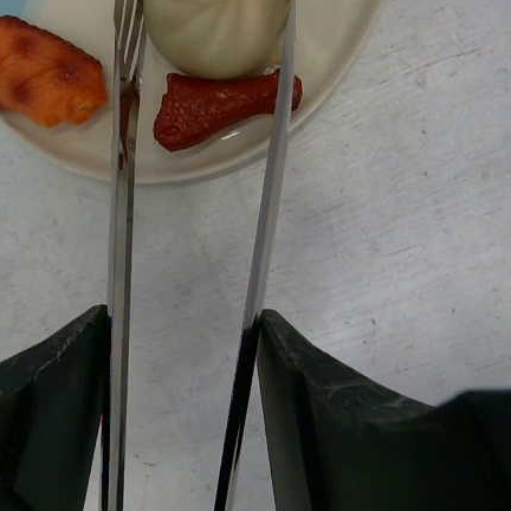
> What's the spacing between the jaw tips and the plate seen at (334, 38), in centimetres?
Estimated at 13.5 cm.
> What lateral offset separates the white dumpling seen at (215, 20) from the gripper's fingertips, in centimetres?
I'd say 1.0 cm to the right.
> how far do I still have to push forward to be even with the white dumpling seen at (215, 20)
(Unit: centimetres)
Looks like 9.4 cm.
